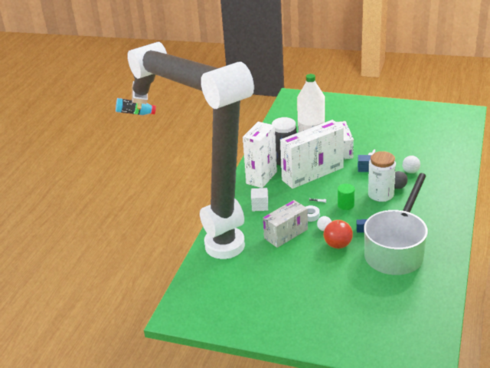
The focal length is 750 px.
| the cylinder located at (345,196) depth estimate | 2.3 m |
| the bottle located at (132,107) z-depth | 2.4 m |
| the spot at pixel (284,180) z-depth | 2.4 m |
